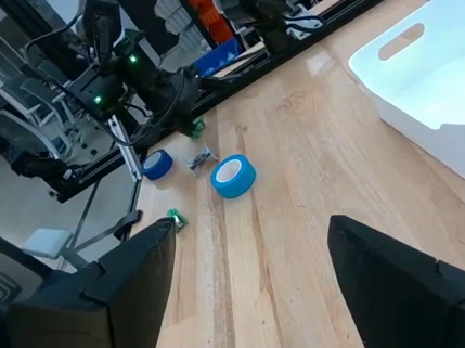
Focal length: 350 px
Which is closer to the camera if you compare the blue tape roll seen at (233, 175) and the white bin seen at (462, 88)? the white bin
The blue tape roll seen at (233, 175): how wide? about 5.8 cm
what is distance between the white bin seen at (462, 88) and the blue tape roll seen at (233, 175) about 28.1 cm
